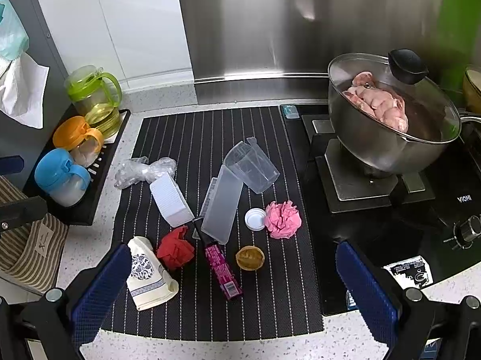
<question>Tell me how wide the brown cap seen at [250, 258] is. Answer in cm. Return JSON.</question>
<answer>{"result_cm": 3.9}</answer>
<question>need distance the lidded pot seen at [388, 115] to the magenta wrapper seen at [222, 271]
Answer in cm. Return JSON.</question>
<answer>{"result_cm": 30.3}</answer>
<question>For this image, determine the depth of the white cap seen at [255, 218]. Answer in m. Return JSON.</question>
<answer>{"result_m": 0.348}</answer>
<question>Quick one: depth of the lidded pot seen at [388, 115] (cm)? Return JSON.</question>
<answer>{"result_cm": 28.1}</answer>
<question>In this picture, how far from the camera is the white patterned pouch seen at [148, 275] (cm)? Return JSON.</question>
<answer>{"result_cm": 30.5}</answer>
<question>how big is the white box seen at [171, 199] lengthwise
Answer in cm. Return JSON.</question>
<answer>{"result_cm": 7.9}</answer>
